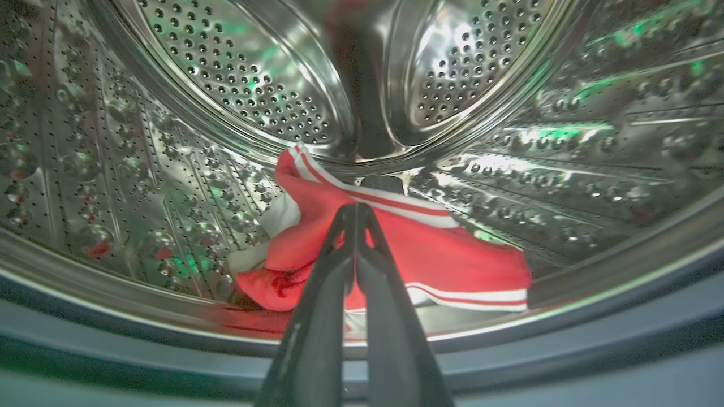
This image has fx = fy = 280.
- What depth would a depth sensor at the camera report for the surface at (464,109)?
- 40.5 cm
- Which has the larger distance to the camera, the surface at (662,353) or the surface at (567,87)?
- the surface at (567,87)
- What's the depth of the surface at (164,89) in this frame?
- 33.5 cm
- does the camera sit more than 5 cm from the surface at (630,267)
- yes
- Camera-to-surface at (283,16) range?
- 31.6 cm
- How far does the surface at (650,251) lie from the point of view of this shot?
- 12.1 cm
- How far do you reckon the surface at (464,109) is from the surface at (662,353)?
- 35.8 cm
